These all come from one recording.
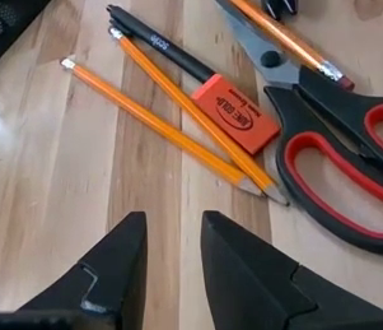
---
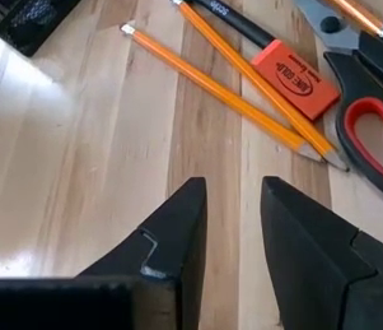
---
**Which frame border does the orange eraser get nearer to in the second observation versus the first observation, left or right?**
right

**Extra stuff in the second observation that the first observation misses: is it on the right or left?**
left

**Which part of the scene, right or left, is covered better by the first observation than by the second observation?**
right

